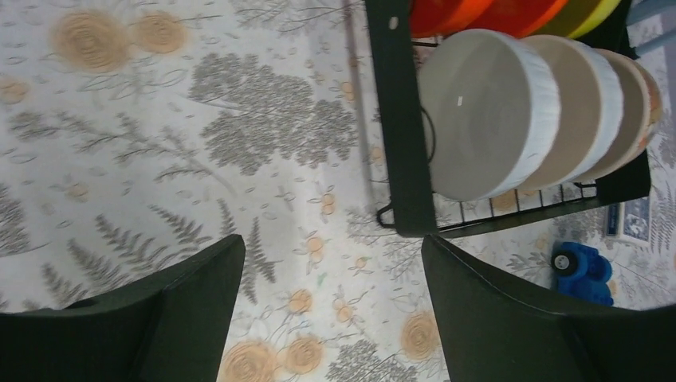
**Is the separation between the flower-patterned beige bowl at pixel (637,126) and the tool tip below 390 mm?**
Yes.

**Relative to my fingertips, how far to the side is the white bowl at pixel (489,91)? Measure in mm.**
right: 102

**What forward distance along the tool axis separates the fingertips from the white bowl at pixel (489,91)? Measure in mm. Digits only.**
119

